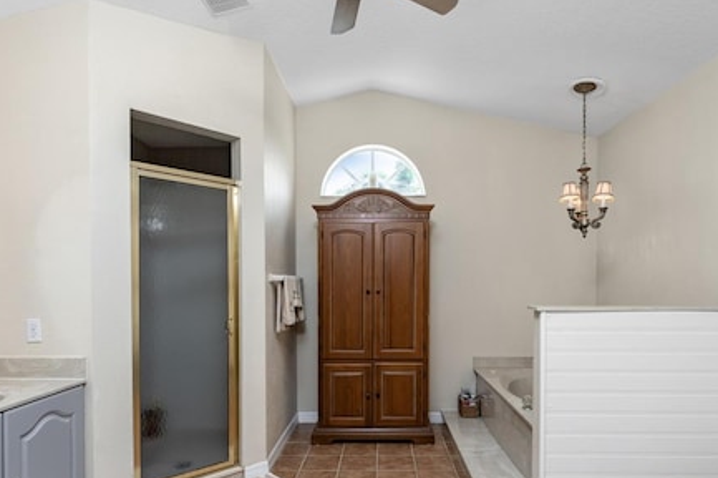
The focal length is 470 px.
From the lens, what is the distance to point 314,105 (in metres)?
4.60

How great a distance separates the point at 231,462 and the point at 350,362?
1.20 metres

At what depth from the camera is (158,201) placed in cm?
285

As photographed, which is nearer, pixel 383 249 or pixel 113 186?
pixel 113 186

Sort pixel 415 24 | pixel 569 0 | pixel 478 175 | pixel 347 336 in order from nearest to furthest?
pixel 569 0, pixel 415 24, pixel 347 336, pixel 478 175

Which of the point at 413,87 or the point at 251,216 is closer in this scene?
the point at 251,216

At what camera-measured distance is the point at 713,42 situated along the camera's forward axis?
2.68 metres

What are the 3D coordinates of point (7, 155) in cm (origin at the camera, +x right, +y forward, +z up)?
(-188, 266, 44)

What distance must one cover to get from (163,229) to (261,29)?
141 centimetres

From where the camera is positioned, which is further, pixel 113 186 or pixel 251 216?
pixel 251 216

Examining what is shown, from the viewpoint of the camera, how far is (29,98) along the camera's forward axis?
267 cm

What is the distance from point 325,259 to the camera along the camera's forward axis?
386cm

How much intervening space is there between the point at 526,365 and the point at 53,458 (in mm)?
3657

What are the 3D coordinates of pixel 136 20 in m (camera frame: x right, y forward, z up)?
(-1.24, 2.82, 1.21)

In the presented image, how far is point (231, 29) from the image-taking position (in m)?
3.12

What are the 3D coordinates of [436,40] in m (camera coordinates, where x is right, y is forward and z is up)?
(0.53, 3.23, 1.30)

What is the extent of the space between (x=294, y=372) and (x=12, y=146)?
268 centimetres

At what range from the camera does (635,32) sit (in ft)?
8.93

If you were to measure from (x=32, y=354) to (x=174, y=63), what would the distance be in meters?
1.82

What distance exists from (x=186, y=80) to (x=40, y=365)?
1813 millimetres

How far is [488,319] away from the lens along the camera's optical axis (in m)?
4.35

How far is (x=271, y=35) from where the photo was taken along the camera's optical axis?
3223 mm

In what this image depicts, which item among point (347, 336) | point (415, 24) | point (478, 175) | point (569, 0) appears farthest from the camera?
point (478, 175)
